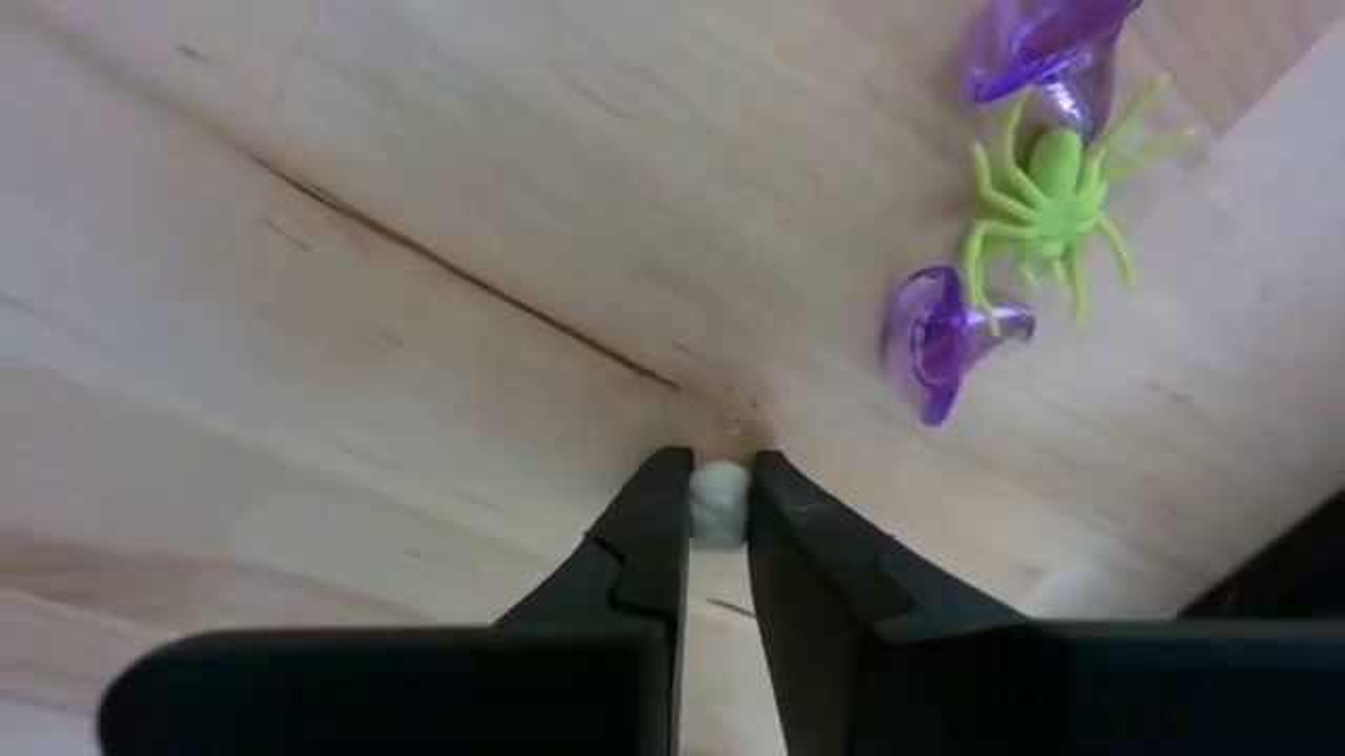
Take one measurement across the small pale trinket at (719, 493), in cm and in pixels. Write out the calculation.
True size ≈ 1.4 cm
Edge pixels: (719, 460), (719, 551)
Apparent size = 551 − 460 = 91 px
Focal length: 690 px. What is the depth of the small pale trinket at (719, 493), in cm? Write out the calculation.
Depth = focal length × true size / apparent size = 690 × 1.4 / 91 = 10.6 cm
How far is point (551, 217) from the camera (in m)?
0.084
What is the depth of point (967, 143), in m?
0.084
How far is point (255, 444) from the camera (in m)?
0.097
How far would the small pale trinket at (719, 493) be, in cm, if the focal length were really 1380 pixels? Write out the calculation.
Depth = focal length × true size / apparent size = 1380 × 1.4 / 91 = 21.2 cm
